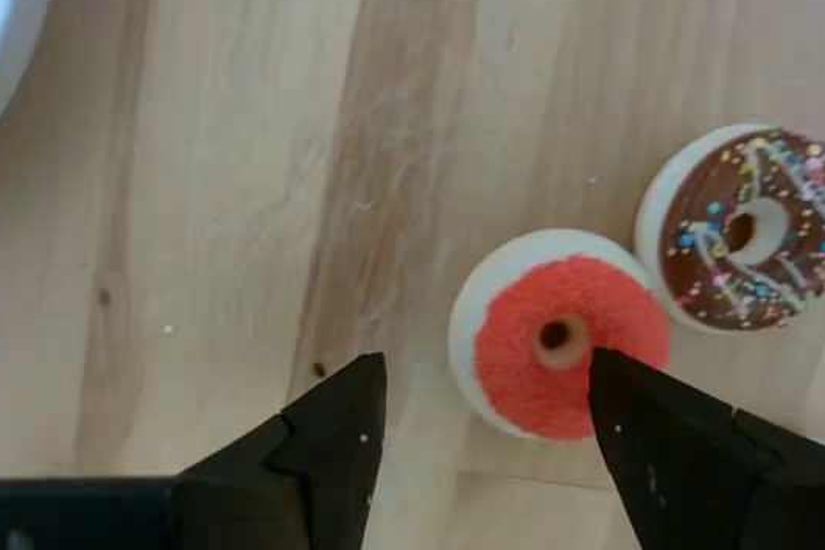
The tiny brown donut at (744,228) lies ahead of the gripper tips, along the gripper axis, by 2.3 cm.
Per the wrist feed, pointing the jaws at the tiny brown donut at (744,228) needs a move up.
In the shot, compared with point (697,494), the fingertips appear higher.
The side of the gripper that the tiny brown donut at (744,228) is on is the right.
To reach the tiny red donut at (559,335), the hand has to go right.
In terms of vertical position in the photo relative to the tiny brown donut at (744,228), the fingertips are further down.
